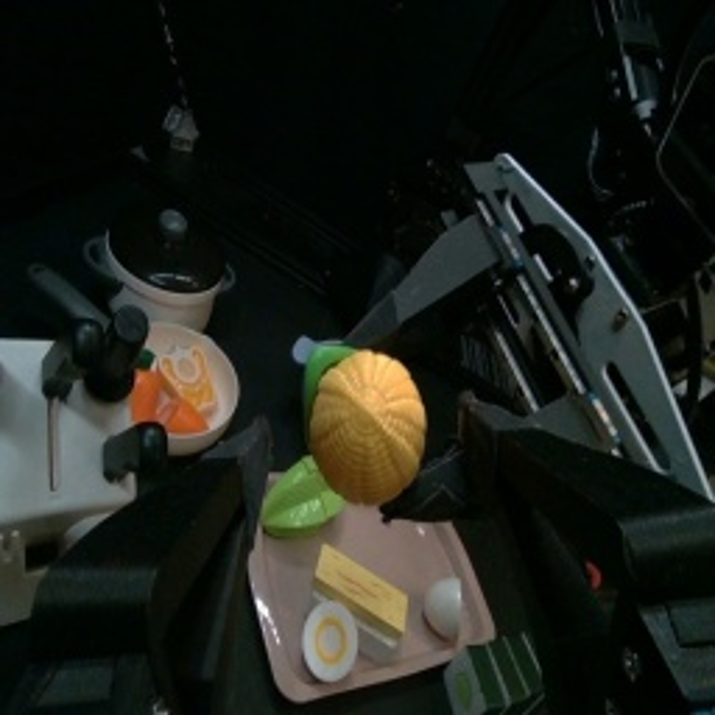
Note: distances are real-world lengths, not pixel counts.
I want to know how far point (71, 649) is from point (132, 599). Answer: Somewhere around 1.1 centimetres.
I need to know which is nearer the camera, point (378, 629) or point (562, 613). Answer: Point (562, 613) is in front.
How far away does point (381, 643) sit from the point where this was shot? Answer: 32.2 centimetres or so.
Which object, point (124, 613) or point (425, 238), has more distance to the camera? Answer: Point (425, 238) is the more distant one.
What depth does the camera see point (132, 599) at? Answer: 7.0 centimetres.
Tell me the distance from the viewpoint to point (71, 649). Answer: 6.8 centimetres.
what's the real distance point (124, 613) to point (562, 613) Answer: roughly 9.4 centimetres
